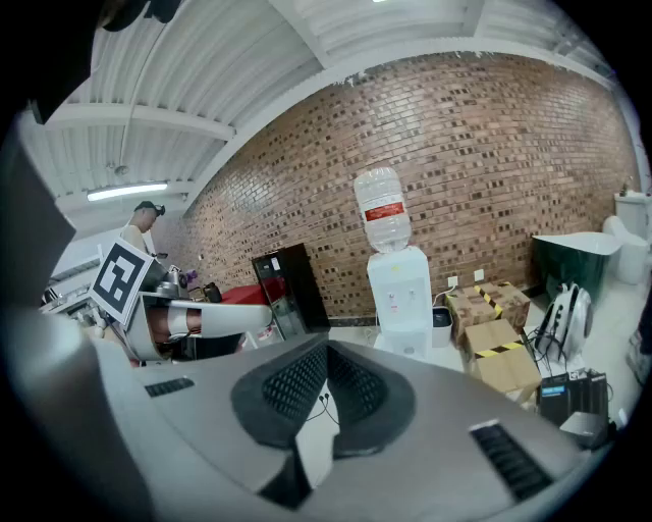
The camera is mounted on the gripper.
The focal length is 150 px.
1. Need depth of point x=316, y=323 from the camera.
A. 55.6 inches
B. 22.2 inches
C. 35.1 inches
A.
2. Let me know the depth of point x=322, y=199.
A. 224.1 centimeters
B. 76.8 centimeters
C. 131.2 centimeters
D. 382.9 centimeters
C.
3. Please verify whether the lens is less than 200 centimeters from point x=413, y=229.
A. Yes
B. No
A.
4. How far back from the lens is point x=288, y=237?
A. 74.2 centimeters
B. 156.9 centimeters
B.
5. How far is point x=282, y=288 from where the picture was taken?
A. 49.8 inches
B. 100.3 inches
A.
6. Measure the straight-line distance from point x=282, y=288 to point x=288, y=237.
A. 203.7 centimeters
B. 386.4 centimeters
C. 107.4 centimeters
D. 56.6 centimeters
D.
